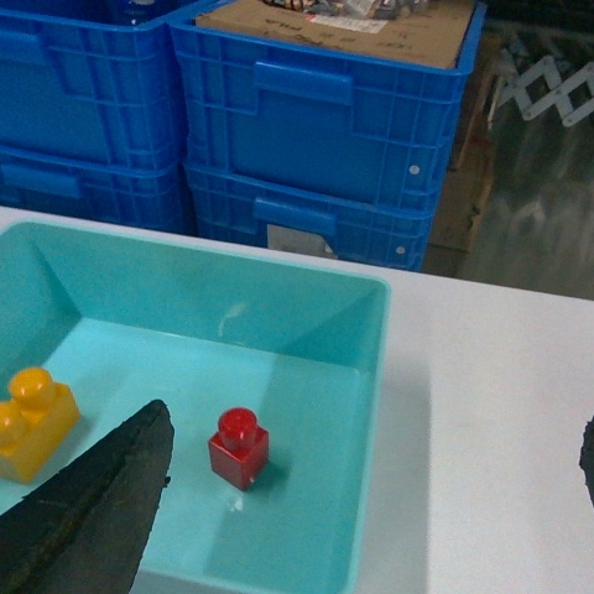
Prompt: Gripper needs to go left or right to reach the red block?
Response: left

Prompt: If the hand keeps moving straight where it points, how far until the fingertips are level with the red block, in m? Digits only.
Response: 0.160

Prompt: in the cam frame, jaws up or down toward the red block
Response: down

